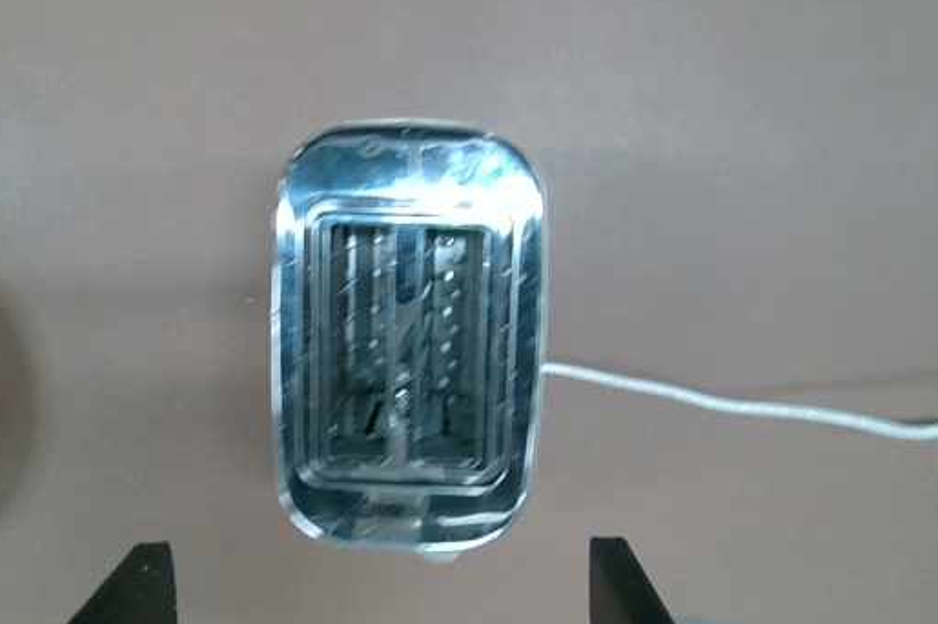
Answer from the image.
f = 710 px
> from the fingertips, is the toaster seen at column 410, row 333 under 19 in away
Yes.
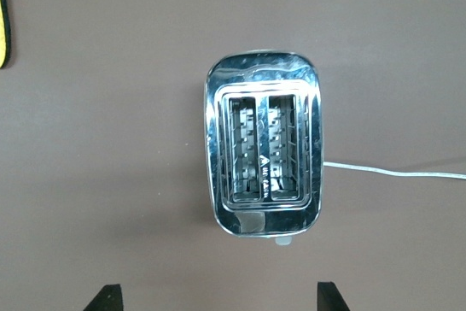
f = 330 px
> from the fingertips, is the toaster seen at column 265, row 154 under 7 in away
No.
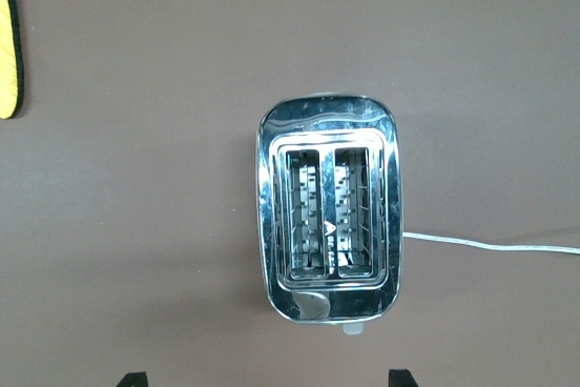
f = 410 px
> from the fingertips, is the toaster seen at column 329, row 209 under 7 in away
No.
